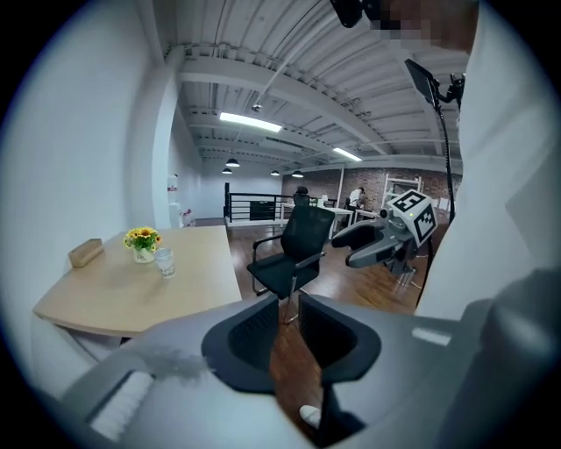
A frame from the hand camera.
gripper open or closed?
Open
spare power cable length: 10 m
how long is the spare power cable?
10 m
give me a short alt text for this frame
Wrist-camera view of a loft-style workspace
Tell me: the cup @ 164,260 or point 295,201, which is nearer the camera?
the cup @ 164,260
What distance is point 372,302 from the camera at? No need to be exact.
approx. 1.2 meters
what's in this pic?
A fisheye view over dark gripper fingers of an office-like space with a light wood table holding flowers and a clear glass, a black chair, another gripper with a black-and-white marker on the right, and people in the background.
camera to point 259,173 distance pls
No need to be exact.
approx. 5.4 meters
